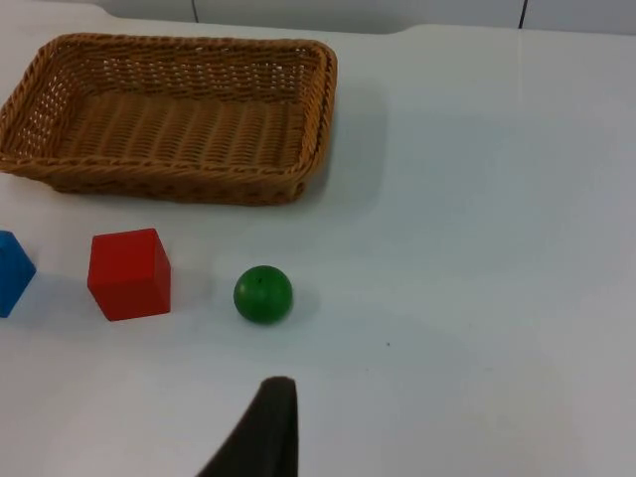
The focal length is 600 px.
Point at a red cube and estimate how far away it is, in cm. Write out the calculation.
Pixel: (129, 272)
Edges: (123, 233), (134, 317)
Apparent span = √((134 − 123)² + (317 − 233)²) = 85 px
Actual span ≈ 6.5 cm
Depth = focal length × actual span ÷ apparent span = 600 × 6.5 ÷ 85 = 45.9 cm
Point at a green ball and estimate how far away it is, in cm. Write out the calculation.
Pixel: (263, 295)
Edges: (234, 294), (292, 294)
Apparent span = 292 − 234 = 58 px
Actual span ≈ 4.3 cm
Depth = focal length × actual span ÷ apparent span = 600 × 4.3 ÷ 58 = 44.5 cm
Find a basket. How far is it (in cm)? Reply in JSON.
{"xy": [182, 119], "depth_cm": 60.6}
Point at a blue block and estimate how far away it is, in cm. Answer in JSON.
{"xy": [16, 267], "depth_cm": 48.5}
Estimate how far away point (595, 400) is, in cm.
40.6
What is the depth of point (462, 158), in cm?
56.6
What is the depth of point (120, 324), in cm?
46.9
